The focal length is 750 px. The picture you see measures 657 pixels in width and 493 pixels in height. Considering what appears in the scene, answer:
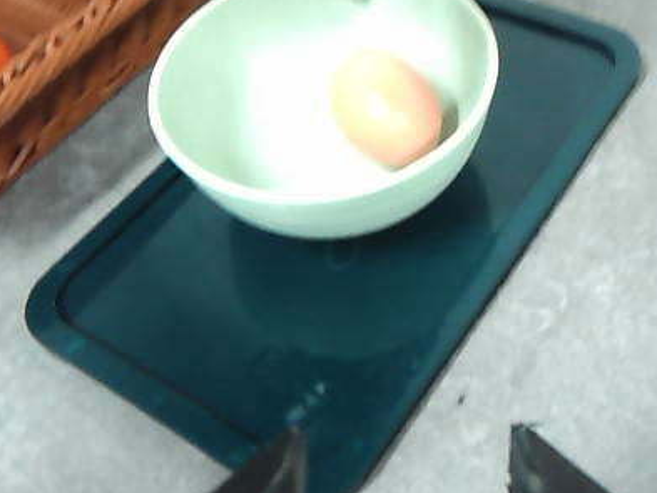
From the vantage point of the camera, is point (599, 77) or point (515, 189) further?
point (599, 77)

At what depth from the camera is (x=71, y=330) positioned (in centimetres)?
31.2

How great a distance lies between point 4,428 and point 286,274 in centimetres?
12.0

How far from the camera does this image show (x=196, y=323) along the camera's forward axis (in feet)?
1.007

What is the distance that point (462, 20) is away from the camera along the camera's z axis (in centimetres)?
30.7

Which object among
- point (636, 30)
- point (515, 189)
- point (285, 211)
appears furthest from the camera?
point (636, 30)

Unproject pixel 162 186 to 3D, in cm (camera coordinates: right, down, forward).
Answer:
(-7.4, -2.7, 35.2)

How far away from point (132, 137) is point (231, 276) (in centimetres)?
10.6

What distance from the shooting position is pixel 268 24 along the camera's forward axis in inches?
13.23

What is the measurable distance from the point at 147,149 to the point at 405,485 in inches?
8.16

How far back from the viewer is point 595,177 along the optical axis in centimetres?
32.0

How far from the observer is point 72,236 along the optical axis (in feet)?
1.149

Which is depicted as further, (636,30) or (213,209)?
(636,30)

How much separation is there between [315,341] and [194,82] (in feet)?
0.383

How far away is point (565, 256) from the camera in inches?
11.80

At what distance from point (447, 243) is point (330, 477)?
107 millimetres

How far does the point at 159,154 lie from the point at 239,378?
134 mm

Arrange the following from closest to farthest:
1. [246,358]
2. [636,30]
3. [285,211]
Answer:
[285,211]
[246,358]
[636,30]

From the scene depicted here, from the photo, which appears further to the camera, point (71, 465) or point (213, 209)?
point (213, 209)

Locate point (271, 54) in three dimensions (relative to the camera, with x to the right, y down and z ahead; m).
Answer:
(-0.025, -0.085, 0.341)

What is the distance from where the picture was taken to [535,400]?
267 mm

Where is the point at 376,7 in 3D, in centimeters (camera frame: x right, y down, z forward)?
(2.1, -10.4, 33.4)

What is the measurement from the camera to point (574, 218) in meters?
0.309
